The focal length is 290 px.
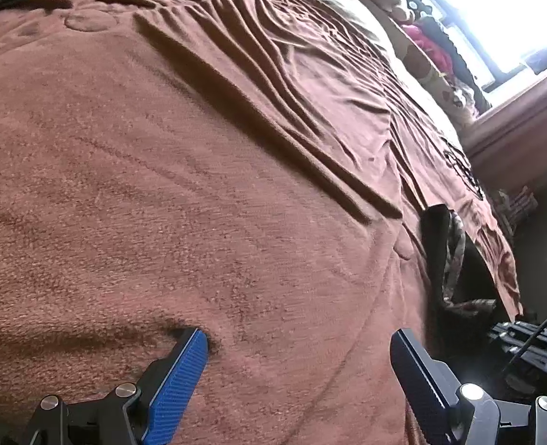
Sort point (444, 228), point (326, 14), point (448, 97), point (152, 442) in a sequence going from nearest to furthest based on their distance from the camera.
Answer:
point (152, 442) < point (444, 228) < point (326, 14) < point (448, 97)

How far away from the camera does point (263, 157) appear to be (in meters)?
0.213

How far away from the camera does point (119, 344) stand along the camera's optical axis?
9.7 cm

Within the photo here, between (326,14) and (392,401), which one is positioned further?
(326,14)

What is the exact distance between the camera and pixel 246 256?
0.159 meters

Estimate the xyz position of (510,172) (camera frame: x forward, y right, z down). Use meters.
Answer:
(1.405, 1.542, -0.381)

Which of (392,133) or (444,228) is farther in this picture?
(392,133)

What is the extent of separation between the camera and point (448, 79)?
1.392 m

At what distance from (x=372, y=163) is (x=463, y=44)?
2447 millimetres

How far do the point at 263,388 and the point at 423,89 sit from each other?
1621 mm

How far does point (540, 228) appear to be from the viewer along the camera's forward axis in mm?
1325

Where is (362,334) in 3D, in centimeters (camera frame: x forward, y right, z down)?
(17.7, 5.9, 7.4)

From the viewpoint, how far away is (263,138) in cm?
22.5

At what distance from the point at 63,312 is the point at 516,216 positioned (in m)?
2.161

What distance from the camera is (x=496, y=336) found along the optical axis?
175mm

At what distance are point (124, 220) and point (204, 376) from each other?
0.081 metres

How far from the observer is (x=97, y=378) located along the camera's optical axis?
84 millimetres

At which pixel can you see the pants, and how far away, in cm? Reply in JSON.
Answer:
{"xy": [439, 255], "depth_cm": 29.3}

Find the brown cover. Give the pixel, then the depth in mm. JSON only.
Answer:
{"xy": [151, 161], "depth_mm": 153}
